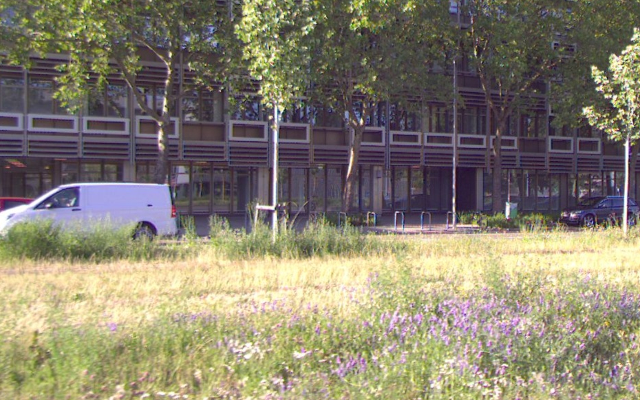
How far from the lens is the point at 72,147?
120ft

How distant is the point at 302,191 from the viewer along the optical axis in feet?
149

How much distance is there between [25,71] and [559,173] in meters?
35.1

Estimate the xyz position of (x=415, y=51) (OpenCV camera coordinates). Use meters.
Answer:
(4.33, -6.41, 30.09)

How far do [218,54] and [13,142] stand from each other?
38.3ft

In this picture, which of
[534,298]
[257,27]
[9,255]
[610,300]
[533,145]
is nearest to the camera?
[534,298]

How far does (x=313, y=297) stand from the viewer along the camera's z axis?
742 centimetres

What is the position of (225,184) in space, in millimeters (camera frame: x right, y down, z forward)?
(-6913, -1125, 51576)

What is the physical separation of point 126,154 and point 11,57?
7.18m

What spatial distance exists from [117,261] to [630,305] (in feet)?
27.5

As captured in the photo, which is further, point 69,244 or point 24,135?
point 24,135

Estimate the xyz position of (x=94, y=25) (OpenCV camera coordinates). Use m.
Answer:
(-8.73, -6.55, 27.53)

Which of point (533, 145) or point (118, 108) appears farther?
point (533, 145)

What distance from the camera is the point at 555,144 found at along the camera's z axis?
4778cm

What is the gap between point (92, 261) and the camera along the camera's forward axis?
1166 centimetres

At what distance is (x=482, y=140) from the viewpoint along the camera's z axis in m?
44.7

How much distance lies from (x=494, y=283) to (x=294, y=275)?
4.27 meters

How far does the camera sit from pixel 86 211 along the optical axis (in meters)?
21.0

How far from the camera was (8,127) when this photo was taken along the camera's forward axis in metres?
36.3

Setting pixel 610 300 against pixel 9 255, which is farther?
pixel 9 255

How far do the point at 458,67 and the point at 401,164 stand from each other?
772 centimetres

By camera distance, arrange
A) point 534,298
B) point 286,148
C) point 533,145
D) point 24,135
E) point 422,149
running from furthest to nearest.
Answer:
point 533,145 → point 422,149 → point 286,148 → point 24,135 → point 534,298

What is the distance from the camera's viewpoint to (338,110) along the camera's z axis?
121 ft
